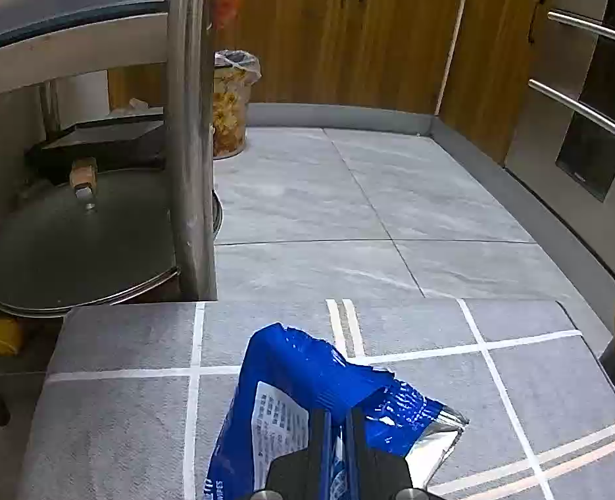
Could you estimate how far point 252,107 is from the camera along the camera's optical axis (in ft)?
4.564

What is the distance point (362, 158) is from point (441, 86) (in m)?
0.518

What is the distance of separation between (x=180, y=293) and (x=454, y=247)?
701 mm

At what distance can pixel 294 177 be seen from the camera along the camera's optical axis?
1.117 m

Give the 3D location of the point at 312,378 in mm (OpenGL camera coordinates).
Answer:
(1, -42, -127)

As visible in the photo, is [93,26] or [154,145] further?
[154,145]

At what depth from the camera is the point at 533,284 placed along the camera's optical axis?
2.715ft

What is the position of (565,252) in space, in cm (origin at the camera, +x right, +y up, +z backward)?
(64.5, 1.8, -87.3)

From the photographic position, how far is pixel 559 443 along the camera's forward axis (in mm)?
251

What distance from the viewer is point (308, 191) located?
41.33 inches

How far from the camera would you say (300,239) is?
0.867 meters

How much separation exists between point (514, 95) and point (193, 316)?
3.688 ft

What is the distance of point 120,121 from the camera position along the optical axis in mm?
756

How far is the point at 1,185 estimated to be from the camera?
22.55 inches

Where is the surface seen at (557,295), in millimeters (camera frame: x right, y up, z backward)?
(575, -84, -804)

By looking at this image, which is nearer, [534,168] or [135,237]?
[135,237]

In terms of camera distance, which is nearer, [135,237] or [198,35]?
[198,35]

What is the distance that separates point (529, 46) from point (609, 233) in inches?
23.34

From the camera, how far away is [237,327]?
0.329 meters

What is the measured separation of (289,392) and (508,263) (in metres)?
0.893

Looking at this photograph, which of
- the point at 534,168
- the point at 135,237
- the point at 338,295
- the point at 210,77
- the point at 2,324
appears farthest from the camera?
the point at 534,168

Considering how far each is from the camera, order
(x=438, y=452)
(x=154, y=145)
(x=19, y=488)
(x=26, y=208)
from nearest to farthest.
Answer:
(x=438, y=452)
(x=19, y=488)
(x=26, y=208)
(x=154, y=145)

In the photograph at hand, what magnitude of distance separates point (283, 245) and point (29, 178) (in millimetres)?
549
